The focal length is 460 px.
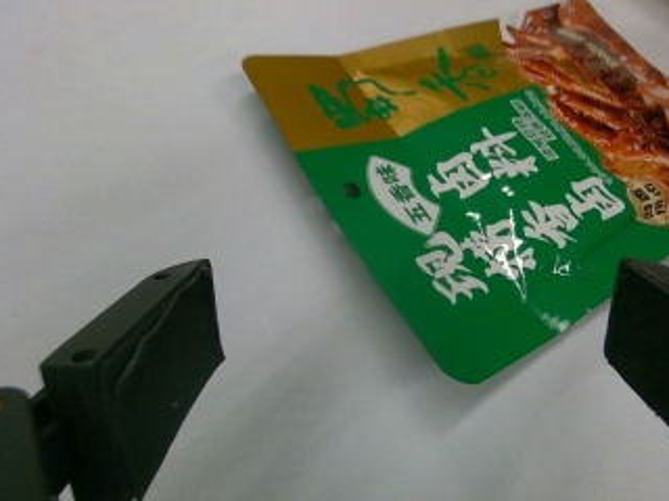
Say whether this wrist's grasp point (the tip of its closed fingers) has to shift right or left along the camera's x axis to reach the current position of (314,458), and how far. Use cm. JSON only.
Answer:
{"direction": "left", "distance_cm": 2.4}

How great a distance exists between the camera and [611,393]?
0.151m

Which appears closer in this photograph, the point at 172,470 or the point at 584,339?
the point at 172,470

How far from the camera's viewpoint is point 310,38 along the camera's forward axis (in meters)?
0.227

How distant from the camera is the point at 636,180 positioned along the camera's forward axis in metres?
0.194

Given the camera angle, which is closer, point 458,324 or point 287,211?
point 458,324

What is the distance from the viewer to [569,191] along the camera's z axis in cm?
18.6

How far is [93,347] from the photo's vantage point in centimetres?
6.5

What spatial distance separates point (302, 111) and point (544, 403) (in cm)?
14.9

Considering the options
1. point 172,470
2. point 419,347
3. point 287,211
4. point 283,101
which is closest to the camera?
point 172,470

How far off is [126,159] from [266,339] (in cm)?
9.2

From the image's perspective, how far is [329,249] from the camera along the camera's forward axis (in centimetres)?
17.0

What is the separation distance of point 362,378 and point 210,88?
5.58 inches

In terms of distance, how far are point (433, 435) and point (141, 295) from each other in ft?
0.334

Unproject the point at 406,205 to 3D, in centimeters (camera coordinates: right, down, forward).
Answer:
(2.9, -1.8, 18.0)

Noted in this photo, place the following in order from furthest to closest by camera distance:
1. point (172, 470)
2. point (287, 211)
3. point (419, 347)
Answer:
point (287, 211)
point (419, 347)
point (172, 470)

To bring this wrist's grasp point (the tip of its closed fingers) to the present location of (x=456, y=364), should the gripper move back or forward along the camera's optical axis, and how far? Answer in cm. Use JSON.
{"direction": "forward", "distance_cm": 3.6}

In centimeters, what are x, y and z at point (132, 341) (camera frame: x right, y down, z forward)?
(-3.0, 1.3, 6.9)

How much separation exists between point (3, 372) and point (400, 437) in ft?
0.394

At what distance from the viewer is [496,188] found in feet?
0.608

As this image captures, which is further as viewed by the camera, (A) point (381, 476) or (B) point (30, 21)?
(B) point (30, 21)

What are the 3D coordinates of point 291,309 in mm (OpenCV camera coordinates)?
(-14, 20, 158)

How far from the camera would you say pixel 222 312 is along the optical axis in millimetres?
156

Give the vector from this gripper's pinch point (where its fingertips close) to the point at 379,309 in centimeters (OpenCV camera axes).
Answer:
(-0.2, 1.3, 4.8)

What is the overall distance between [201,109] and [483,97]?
5.13 inches

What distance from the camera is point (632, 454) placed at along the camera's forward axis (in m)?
0.142

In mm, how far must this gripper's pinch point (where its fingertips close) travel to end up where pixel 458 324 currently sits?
53
